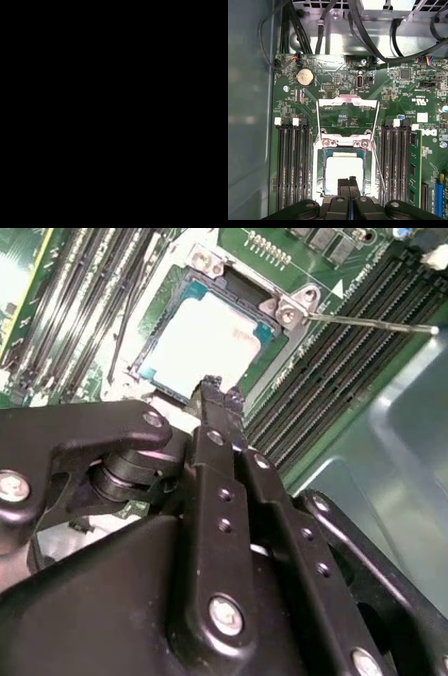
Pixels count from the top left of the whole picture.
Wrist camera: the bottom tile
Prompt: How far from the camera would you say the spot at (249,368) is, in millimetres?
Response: 213 millimetres.

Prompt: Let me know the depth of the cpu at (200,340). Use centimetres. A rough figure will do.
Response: 19 centimetres.

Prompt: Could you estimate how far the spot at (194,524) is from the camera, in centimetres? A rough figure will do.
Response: 8 centimetres.

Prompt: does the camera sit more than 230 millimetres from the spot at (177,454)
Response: No.

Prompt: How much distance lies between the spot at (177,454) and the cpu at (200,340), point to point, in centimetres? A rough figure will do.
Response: 10 centimetres.

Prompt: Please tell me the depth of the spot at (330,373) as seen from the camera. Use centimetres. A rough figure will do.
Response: 22 centimetres.

